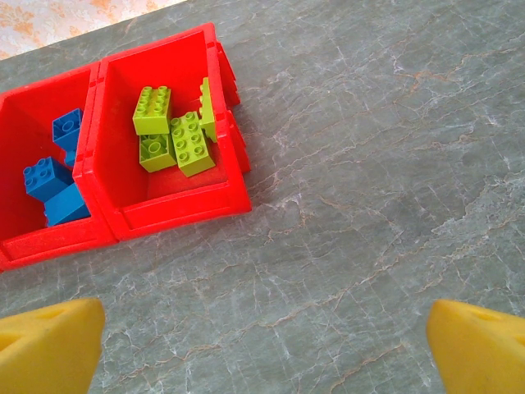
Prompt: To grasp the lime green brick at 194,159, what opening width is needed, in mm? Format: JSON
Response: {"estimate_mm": 31}

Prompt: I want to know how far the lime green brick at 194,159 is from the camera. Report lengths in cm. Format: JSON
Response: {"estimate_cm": 31}

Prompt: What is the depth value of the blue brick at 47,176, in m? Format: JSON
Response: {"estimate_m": 0.31}

